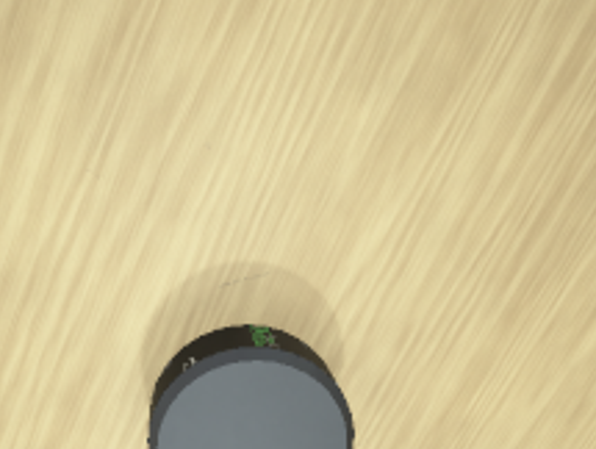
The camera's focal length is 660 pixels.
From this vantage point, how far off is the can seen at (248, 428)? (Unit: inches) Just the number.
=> 10.0
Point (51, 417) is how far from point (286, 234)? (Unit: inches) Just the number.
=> 5.2
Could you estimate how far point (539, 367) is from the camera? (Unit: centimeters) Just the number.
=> 31.2
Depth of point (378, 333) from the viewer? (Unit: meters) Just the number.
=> 0.295
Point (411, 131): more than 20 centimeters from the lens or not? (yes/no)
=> Yes.
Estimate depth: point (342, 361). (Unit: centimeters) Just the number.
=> 29.5
